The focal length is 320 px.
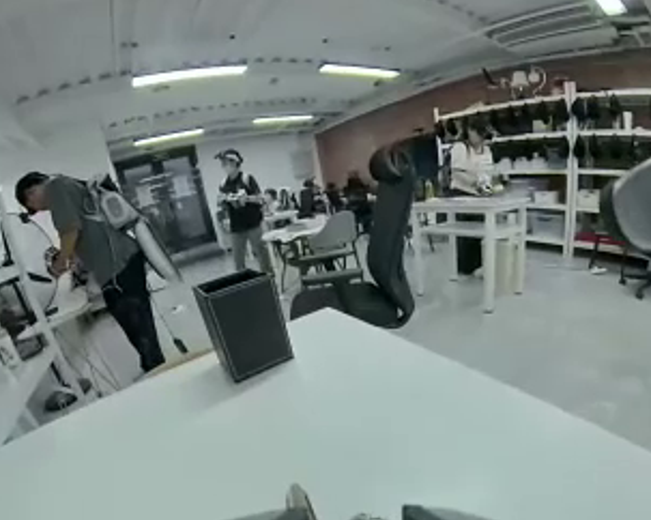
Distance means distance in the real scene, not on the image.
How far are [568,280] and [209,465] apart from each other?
3.428 metres

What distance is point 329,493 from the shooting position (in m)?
0.204

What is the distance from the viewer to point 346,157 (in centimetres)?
602.1

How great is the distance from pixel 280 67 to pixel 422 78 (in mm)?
2056

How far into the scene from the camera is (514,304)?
2.343 meters

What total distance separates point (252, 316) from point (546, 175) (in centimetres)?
432.5

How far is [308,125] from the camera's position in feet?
20.009

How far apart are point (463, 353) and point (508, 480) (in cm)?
180.4

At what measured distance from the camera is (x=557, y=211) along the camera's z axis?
3486 mm

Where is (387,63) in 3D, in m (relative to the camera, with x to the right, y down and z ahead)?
(0.813, -2.827, 4.522)

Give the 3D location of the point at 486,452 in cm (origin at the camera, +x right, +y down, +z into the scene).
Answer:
(13.2, 15.0, 21.2)

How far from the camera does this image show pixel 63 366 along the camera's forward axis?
1331mm

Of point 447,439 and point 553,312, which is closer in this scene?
point 447,439

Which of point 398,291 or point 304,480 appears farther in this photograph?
point 398,291

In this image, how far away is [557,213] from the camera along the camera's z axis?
137.54 inches

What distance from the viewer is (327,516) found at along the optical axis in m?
0.183

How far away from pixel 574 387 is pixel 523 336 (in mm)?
578

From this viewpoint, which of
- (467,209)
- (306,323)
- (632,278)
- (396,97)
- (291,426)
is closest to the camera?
(291,426)

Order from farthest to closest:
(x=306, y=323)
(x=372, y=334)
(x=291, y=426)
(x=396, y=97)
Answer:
(x=396, y=97) > (x=306, y=323) > (x=372, y=334) > (x=291, y=426)

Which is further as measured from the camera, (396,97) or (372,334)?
(396,97)

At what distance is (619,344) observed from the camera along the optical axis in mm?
1562

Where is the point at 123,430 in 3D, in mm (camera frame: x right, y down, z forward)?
(-250, 189, 324)

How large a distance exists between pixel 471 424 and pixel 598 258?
13.814 ft
